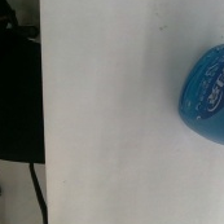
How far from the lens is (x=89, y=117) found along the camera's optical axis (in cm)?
29.4

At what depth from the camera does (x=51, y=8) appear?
0.897 ft

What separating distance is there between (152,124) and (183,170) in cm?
6.2

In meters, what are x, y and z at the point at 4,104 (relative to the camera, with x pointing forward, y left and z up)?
(0.392, 0.153, 0.011)

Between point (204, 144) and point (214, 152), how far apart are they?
0.048 ft

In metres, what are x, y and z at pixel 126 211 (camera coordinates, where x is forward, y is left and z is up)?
(0.313, -0.015, -0.110)

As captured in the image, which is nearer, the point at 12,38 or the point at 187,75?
the point at 187,75

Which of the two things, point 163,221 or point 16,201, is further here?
point 16,201

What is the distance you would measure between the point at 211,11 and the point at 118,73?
0.11 metres

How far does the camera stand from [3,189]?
0.97m

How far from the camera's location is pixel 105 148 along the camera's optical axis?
30.0cm

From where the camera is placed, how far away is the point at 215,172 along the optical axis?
1.027ft

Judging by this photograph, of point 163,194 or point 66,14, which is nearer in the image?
point 66,14

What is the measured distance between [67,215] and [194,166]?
0.15 m

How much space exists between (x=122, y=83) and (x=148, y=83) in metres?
0.03

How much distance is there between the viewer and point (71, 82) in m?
0.29

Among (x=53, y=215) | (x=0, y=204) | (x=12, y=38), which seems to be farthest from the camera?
(x=0, y=204)

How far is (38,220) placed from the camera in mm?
990

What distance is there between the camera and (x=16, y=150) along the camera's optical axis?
0.42 meters

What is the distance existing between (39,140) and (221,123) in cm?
28.5

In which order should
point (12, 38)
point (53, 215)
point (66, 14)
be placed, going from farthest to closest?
point (12, 38) > point (53, 215) > point (66, 14)

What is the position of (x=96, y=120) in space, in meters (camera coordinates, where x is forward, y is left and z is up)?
(0.295, 0.017, -0.009)

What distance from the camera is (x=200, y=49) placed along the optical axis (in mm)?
290
